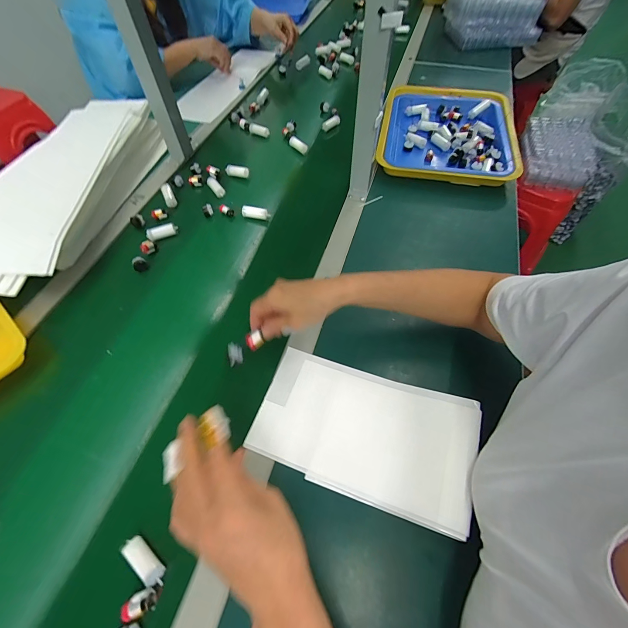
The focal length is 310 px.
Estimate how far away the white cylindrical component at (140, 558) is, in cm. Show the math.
Endpoints: (126, 540), (160, 584)
Real size ≈ 6.0 cm
Size in pixels = sqrt((160 - 126)^2 + (584 - 540)^2) = 56 px
Distance from the camera = focal length * real size / size in pixels = 310 * 6.0 / 56 = 33.2 cm
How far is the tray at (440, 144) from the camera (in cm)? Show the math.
Endpoints: (377, 143), (521, 155)
Real size ≈ 33.7 cm
Size in pixels = sqrt((521 - 377)^2 + (155 - 143)^2) = 144 px
Distance from the camera = focal length * real size / size in pixels = 310 * 33.7 / 144 = 72.5 cm
